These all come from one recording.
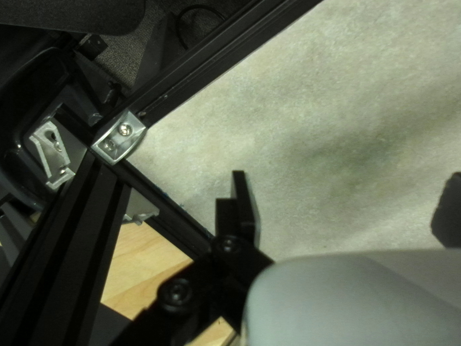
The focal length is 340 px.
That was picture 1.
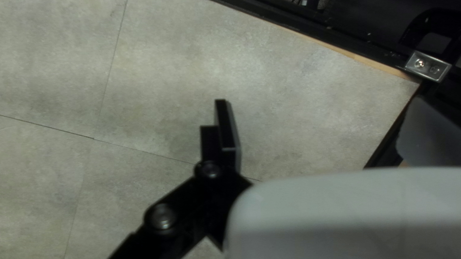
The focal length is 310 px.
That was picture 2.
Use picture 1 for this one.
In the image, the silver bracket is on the left.
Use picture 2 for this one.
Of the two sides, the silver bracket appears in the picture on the right.
